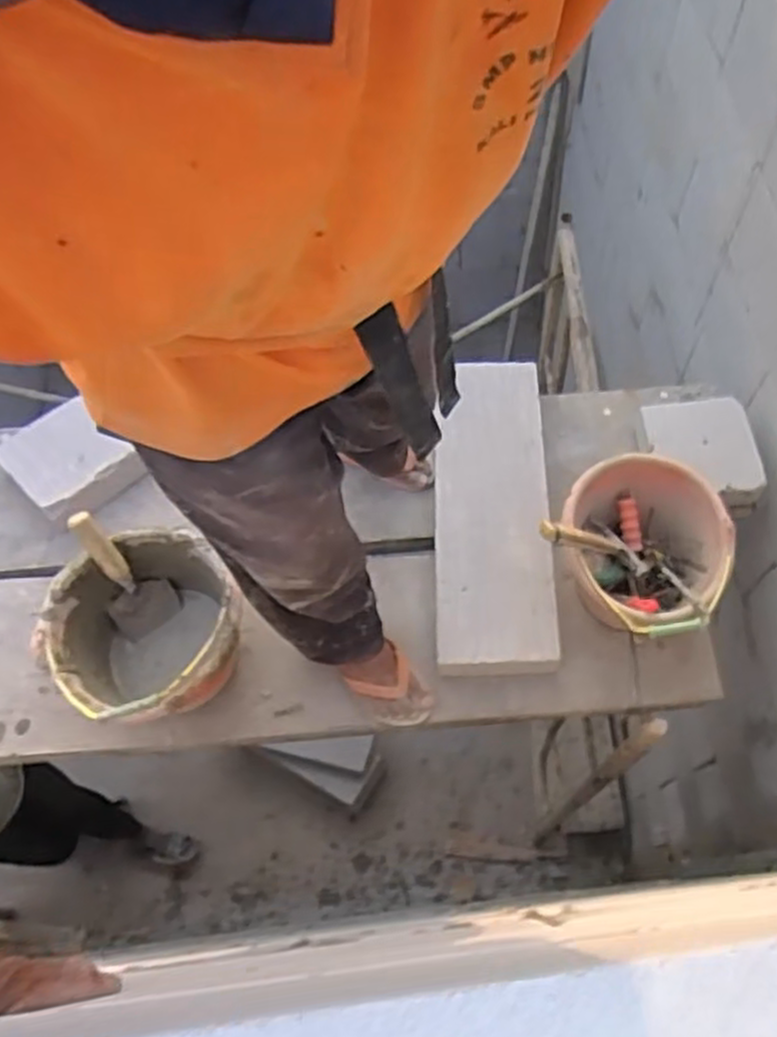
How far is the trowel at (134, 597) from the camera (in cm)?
116.4
